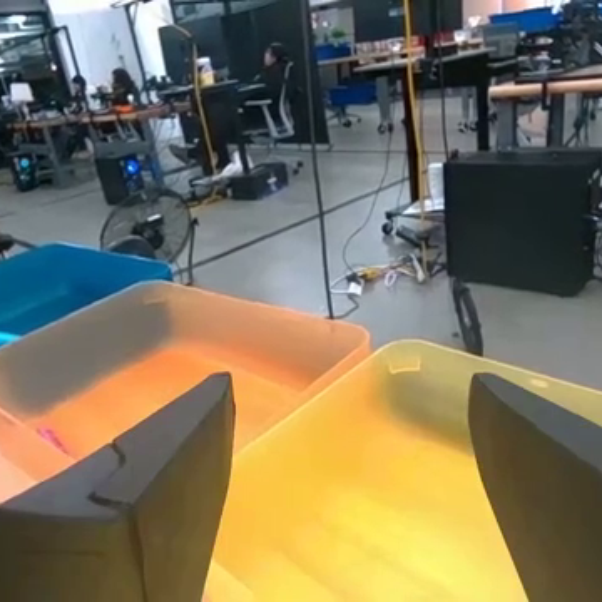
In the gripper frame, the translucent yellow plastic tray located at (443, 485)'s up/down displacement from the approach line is 15.1 centimetres down.
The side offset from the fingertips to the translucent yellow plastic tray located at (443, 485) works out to 7.0 centimetres to the right.
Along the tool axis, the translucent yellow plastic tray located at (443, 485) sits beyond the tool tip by 15.9 centimetres.
